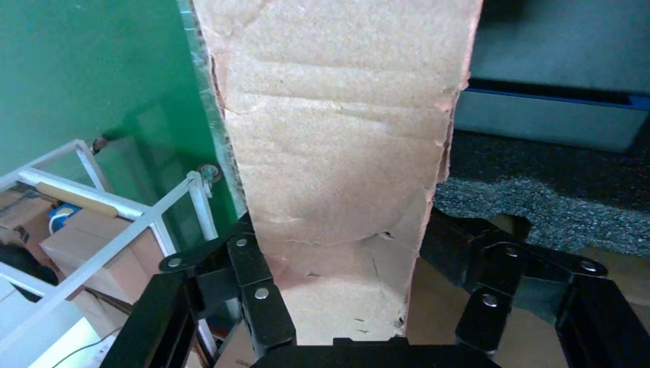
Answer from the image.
How much distance separates the camera from point <174, 214> (centimetres)? Return JSON. Answer: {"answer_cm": 147.8}
Of the two, point <566, 136> and point <142, 237>, which is closest to the camera? Return JSON. Answer: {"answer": "point <566, 136>"}
So how far is point <600, 51> from point <142, 237> (centimetres)? Return JSON. Answer: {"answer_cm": 116.9}
Of point <21, 248> and point <59, 50>, is the latter farther from the camera? Return JSON. Answer: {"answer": true}
